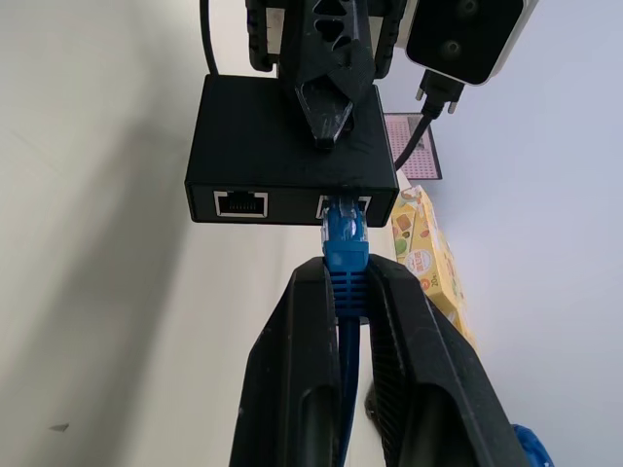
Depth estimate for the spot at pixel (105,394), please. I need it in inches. 5.7 inches
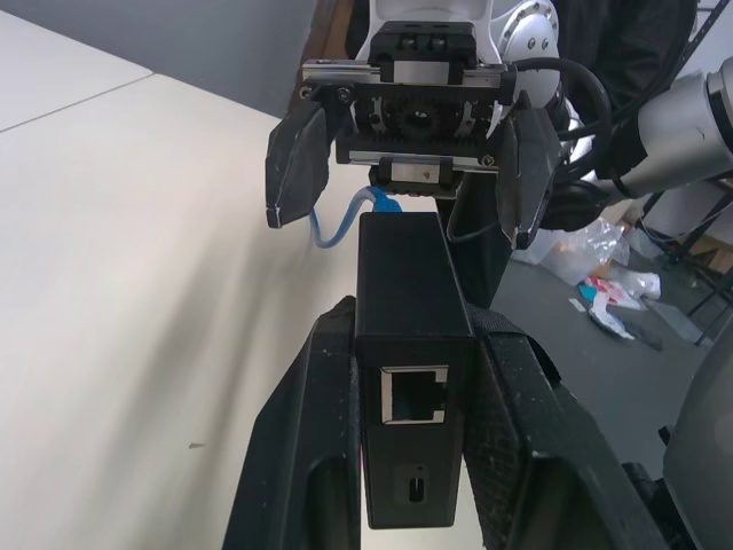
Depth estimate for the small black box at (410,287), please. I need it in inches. 3.3 inches
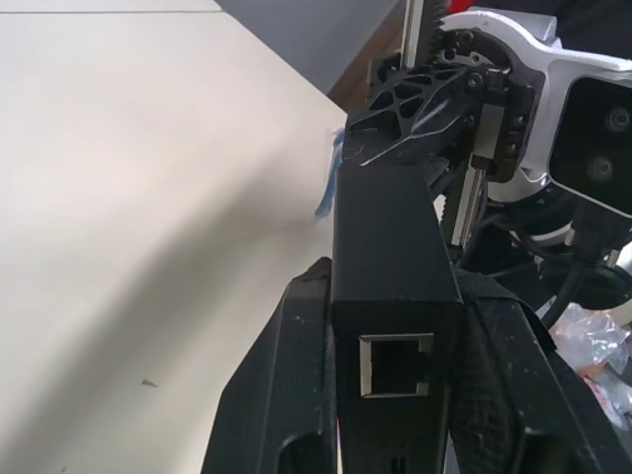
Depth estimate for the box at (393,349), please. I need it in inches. 2.9 inches
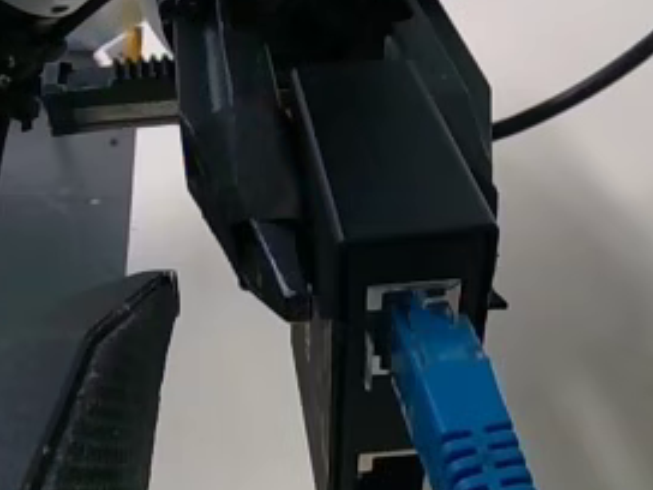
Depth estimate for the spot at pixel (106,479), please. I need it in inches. 3.1 inches
